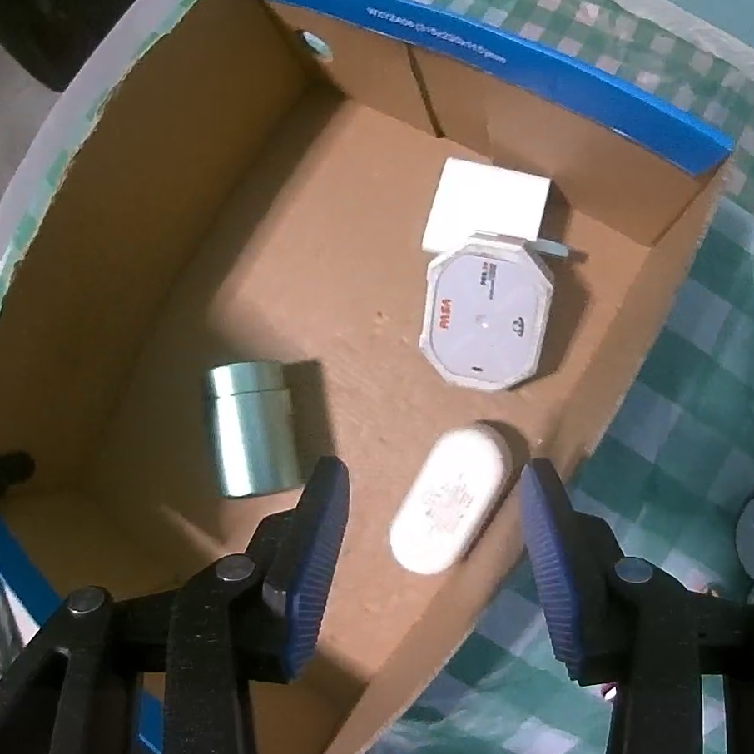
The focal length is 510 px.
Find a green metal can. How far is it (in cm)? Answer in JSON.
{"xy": [251, 430], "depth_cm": 22.4}
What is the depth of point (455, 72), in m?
0.18
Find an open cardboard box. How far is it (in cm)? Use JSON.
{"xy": [138, 270], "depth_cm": 23.7}
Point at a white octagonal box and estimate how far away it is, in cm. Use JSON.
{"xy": [485, 322], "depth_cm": 21.1}
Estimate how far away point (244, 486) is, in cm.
21.9
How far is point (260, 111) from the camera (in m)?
0.25
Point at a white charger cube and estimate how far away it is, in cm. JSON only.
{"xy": [485, 205], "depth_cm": 22.3}
